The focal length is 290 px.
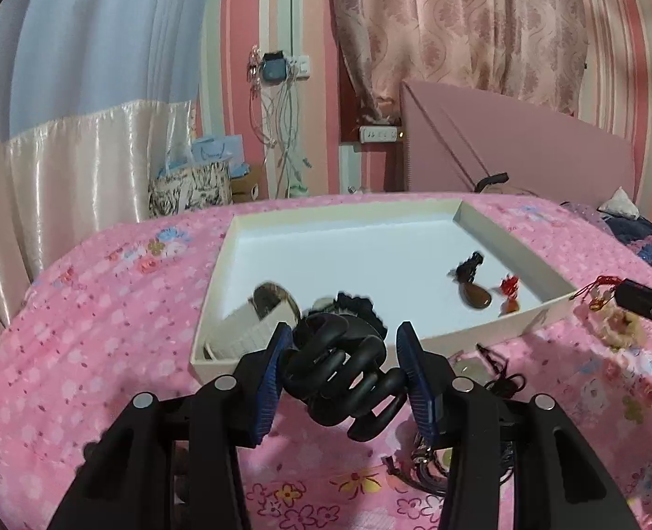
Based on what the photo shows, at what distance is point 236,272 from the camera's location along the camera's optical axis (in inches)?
11.94

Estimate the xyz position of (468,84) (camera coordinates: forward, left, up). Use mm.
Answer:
(918, -585, 758)

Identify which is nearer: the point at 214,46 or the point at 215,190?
the point at 215,190

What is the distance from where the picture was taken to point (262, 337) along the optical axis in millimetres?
179

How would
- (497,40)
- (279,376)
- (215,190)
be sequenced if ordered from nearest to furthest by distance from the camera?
(279,376) < (215,190) < (497,40)

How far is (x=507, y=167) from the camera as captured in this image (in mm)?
1005

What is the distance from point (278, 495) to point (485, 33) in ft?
4.737

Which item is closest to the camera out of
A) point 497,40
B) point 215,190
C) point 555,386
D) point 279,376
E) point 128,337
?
point 279,376

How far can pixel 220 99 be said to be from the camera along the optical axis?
0.900m

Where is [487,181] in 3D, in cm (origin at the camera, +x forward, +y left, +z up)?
(99.7, -65.0, 33.7)

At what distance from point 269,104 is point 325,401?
1083mm

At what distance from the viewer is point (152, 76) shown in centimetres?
47.6

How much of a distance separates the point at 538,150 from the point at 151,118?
150.4cm

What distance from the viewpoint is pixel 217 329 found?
20.3 centimetres

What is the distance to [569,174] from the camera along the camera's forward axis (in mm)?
1037

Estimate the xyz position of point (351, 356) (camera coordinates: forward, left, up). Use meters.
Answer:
(0.090, -0.008, -0.030)

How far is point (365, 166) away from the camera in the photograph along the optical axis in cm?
109.6

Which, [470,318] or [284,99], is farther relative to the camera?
[284,99]

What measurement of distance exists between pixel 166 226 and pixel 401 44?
1.013 meters

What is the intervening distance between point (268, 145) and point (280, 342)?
3.468 feet

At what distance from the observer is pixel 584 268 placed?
0.267 meters

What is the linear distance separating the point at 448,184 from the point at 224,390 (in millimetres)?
1119

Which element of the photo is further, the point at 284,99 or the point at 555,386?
the point at 284,99
